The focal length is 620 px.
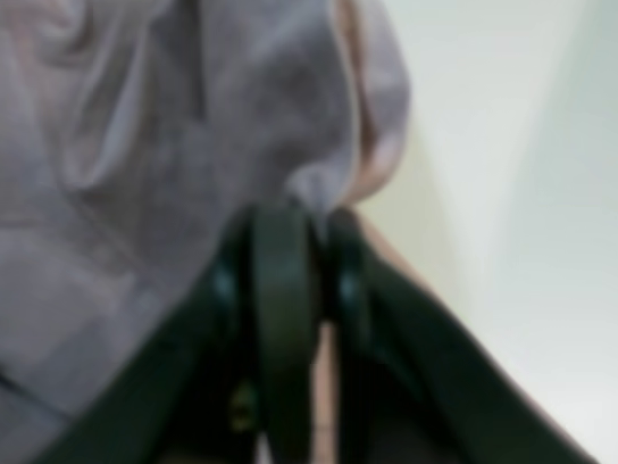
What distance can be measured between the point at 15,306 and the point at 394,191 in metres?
0.102

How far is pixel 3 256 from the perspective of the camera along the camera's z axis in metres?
0.147

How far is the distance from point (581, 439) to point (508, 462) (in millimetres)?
139

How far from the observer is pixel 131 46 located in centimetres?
15.7

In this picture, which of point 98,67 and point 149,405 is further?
point 98,67

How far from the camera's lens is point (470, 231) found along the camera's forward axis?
181 mm

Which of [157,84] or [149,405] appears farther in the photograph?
[157,84]

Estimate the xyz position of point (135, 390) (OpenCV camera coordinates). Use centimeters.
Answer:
(-2.1, 2.0, 7.5)

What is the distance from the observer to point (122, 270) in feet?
0.493

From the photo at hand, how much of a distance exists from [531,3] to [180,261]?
129mm

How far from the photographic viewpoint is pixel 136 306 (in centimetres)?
14.8

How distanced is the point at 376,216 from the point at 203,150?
0.171 ft

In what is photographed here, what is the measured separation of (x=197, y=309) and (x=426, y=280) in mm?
100

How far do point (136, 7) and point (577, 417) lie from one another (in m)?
0.166

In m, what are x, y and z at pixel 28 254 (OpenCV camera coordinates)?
(-0.066, 0.006, 0.148)

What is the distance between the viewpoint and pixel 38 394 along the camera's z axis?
0.140 meters

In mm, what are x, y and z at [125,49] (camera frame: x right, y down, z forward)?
(-44, -44, 157)

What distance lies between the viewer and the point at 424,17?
185 millimetres

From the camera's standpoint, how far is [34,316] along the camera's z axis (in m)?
0.144

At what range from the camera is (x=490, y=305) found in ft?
0.590
